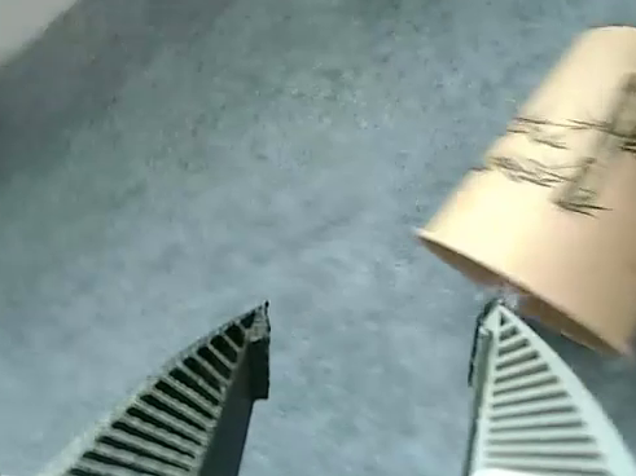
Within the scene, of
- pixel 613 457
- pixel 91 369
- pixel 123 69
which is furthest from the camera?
pixel 123 69

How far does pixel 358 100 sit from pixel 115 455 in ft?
0.744

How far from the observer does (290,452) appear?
0.265m

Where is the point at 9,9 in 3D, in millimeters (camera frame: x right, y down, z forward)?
(-261, -194, 485)

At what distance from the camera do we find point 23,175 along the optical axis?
0.433 meters

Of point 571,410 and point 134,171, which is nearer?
point 571,410

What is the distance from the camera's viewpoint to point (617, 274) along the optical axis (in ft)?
0.514

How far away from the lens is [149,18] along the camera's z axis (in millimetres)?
389

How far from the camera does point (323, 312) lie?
0.887ft

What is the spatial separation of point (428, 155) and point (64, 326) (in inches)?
10.16

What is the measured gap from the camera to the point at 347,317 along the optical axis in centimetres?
26.3

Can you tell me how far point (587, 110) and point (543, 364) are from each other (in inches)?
3.65

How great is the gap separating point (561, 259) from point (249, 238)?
0.177 m

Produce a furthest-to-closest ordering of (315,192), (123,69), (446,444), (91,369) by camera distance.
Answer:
1. (123,69)
2. (91,369)
3. (315,192)
4. (446,444)

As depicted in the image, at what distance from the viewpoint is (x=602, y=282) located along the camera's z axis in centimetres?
15.5

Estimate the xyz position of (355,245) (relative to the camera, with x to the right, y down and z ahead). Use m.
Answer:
(0.017, 0.003, 0.268)

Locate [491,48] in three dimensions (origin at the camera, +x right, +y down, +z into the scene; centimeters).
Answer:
(7.4, -8.1, 25.4)

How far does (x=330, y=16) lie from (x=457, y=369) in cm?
18.9

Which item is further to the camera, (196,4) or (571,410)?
(196,4)

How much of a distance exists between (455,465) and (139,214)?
0.754 feet

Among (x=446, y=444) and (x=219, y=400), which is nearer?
(x=219, y=400)

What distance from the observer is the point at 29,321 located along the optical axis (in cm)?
39.3

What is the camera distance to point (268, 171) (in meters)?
0.305
